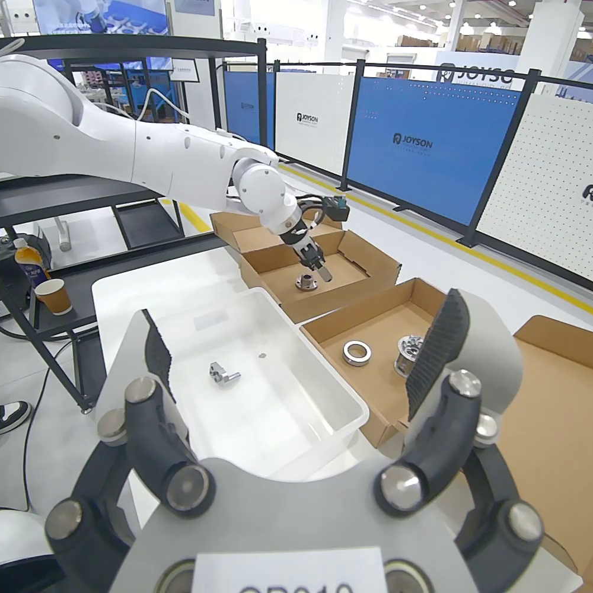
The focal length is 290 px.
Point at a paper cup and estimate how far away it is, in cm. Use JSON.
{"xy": [53, 297], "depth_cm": 76.9}
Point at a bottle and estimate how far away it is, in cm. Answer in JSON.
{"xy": [28, 263], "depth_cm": 78.2}
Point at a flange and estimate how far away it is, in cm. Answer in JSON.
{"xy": [306, 282], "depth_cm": 65.1}
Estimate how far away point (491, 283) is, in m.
1.563
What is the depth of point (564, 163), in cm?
141.3
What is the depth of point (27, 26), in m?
2.400
